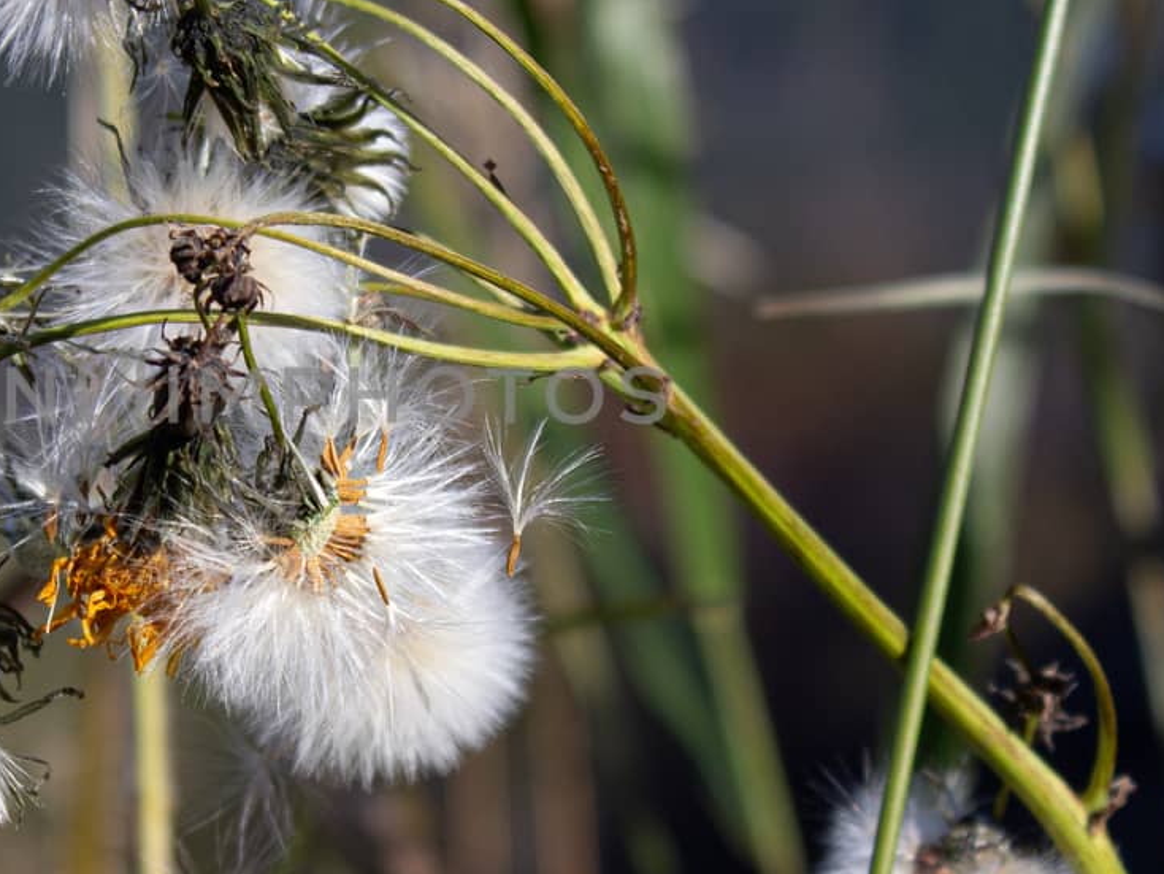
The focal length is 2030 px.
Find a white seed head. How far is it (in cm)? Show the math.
Position in the image: (359, 606)
Endpoints: (308, 773), (425, 403)
Size in pixels = sqrt((425 - 308)^2 + (773 - 403)^2) = 388 px
True size: about 3.4 cm
Depth = focal length * true size / size in pixels = 2030 * 3.4 / 388 = 17.8 cm
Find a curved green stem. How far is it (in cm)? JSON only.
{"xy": [314, 324], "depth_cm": 14.2}
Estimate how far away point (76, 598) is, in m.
0.170
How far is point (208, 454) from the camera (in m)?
0.168
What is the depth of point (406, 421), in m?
0.183
